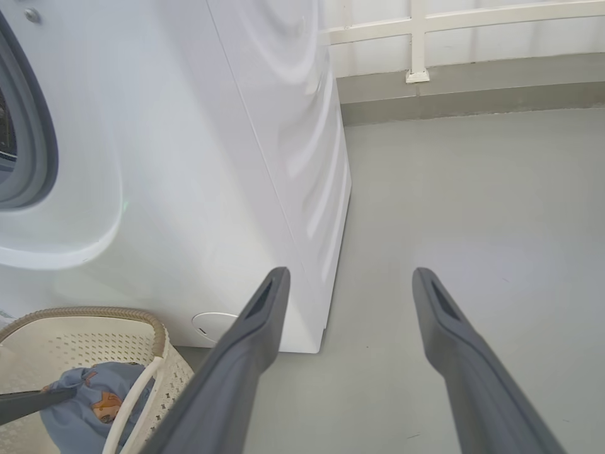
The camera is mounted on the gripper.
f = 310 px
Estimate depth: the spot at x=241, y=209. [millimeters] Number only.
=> 256
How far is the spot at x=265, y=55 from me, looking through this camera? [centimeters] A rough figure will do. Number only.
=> 28
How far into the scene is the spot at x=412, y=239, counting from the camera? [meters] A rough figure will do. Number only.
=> 0.57
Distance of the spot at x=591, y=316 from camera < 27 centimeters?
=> no
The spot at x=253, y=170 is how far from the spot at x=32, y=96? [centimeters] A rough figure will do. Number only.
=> 17
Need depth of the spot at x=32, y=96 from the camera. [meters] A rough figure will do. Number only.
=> 0.24
